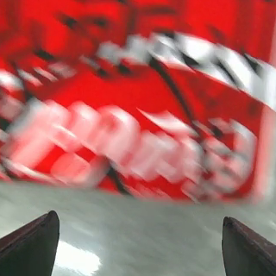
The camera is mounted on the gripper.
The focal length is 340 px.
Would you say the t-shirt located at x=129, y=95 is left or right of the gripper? left
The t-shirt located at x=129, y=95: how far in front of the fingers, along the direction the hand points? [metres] 0.159
